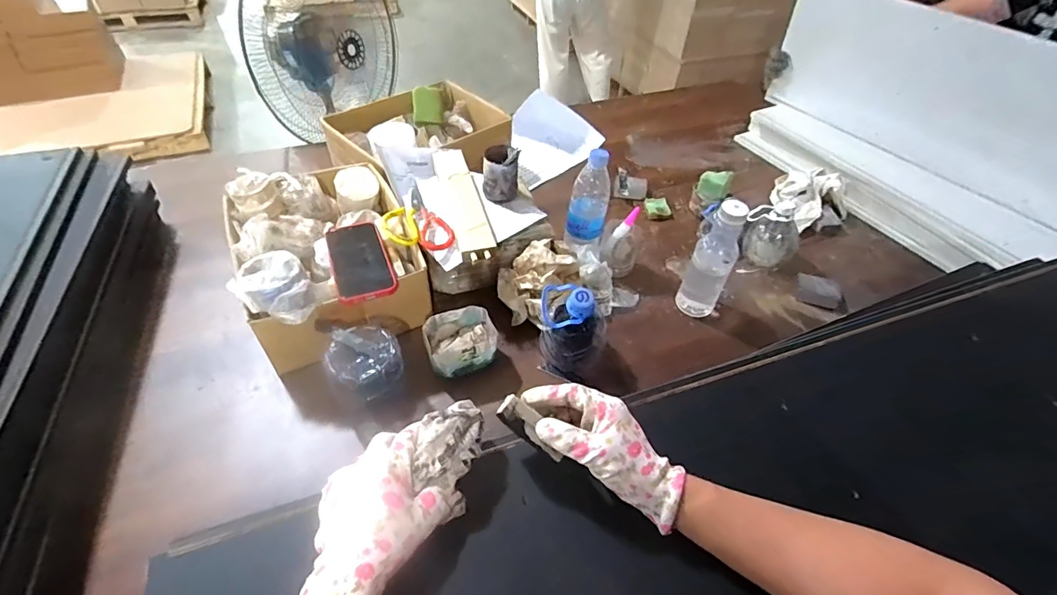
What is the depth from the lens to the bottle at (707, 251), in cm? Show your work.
Edge pixels: (740, 200), (687, 315)
Real span parallel to the image plane ~ 20.5 cm
Apparent span = sqrt((740 - 687)**2 + (315 - 200)**2) = 127 px
Focal length ~ 470 px
Depth = focal length * real span / apparent span = 470 * 20.5 / 127 = 75.9 cm
